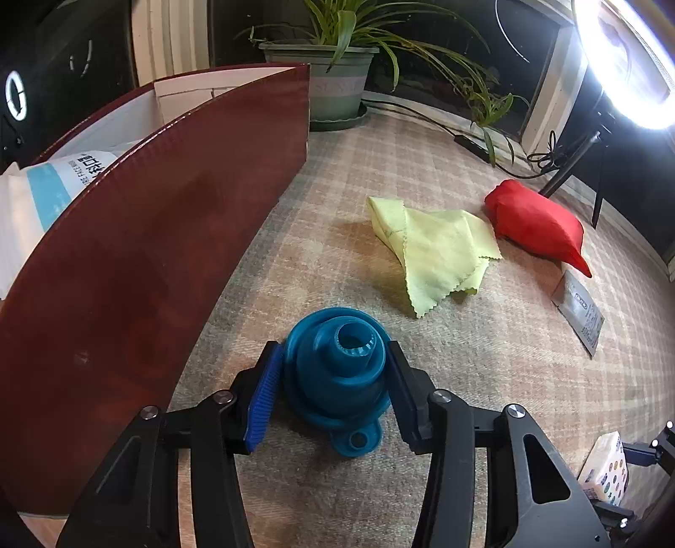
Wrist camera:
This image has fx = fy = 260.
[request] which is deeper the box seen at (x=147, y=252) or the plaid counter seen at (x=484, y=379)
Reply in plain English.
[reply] The plaid counter is farther.
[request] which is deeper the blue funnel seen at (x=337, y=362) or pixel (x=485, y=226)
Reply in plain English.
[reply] Pixel (x=485, y=226) is farther.
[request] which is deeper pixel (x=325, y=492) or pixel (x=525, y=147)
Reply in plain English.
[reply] Pixel (x=525, y=147) is farther.
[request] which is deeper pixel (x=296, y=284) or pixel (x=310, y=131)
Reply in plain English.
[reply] Pixel (x=310, y=131) is farther.
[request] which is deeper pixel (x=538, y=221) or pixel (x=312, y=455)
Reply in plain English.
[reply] Pixel (x=538, y=221) is farther.
